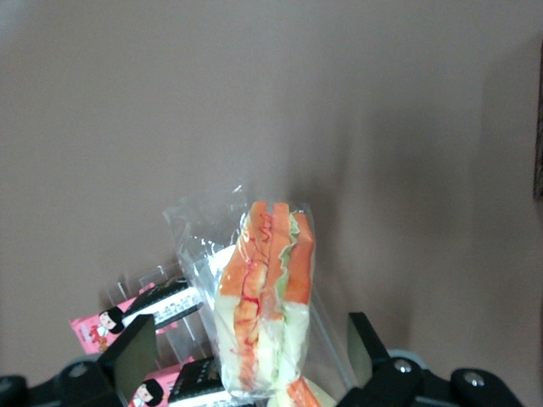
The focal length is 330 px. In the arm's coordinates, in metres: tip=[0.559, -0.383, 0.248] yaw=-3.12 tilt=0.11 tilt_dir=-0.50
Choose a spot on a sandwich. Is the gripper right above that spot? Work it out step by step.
Sandwich: pixel (264, 297)
Where the gripper would land: (258, 306)
Offset right in the image: about 0.003 m
Offset up in the image: about 0.005 m
Image right, in the arm's axes = (cos(yaw), sin(yaw)) = (cos(-3.12), sin(-3.12)) = (-1.000, -0.022)
Image up, in the arm's axes = (-sin(yaw), cos(yaw)) = (0.022, -1.000)
Move = offset right * image right + offset up * image up = 0.003 * (-1.000, -0.022) + 0.005 * (0.022, -1.000) = (-0.003, -0.005) m
Goal = tip + move = (0.559, -0.383) + (-0.003, -0.005) = (0.556, -0.388) m
Length of the move = sqrt((-0.003)^2 + (-0.005)^2) = 0.006 m
Lined up (within 0.02 m)? 0.006 < 0.02, so yes
